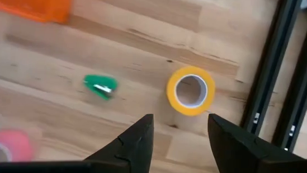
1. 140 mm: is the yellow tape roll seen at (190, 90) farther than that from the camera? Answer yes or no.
yes
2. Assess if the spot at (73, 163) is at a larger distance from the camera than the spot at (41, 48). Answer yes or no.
no
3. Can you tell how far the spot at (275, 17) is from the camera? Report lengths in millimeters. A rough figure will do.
243 mm
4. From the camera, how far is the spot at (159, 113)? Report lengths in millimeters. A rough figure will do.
250 mm
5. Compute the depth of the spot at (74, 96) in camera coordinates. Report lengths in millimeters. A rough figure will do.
247 mm
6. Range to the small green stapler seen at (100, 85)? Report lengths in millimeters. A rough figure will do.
236 mm
